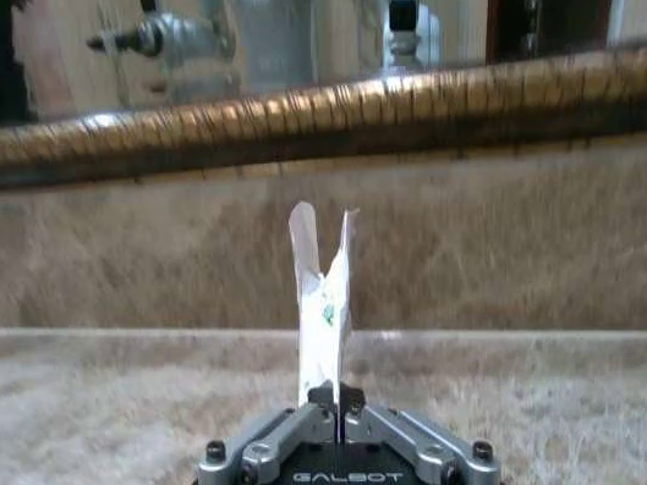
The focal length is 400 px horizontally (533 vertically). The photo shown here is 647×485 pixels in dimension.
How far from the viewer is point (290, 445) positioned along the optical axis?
0.142 m

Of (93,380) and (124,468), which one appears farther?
(93,380)

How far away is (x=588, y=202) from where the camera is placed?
0.320 meters

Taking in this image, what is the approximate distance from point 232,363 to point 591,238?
1.050ft

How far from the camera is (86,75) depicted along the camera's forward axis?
211.5 cm

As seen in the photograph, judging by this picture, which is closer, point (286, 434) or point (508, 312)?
point (286, 434)

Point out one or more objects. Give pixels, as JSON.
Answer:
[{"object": "wrapper", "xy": [322, 310]}]

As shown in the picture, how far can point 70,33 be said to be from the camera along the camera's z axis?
79.56 inches

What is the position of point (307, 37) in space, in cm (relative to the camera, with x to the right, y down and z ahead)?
(-4.7, -44.3, 117.3)

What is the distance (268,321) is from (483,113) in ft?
0.792

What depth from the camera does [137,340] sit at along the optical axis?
1.395 feet

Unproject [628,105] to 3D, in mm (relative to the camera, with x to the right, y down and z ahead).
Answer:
(218, -73, 294)

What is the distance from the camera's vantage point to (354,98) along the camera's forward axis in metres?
0.321

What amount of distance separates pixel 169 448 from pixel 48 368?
19.5 centimetres

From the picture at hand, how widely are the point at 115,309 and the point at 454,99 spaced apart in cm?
37.8

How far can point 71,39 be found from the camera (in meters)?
2.031

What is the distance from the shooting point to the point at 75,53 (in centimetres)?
206.7

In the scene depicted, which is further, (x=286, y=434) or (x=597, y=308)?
(x=597, y=308)
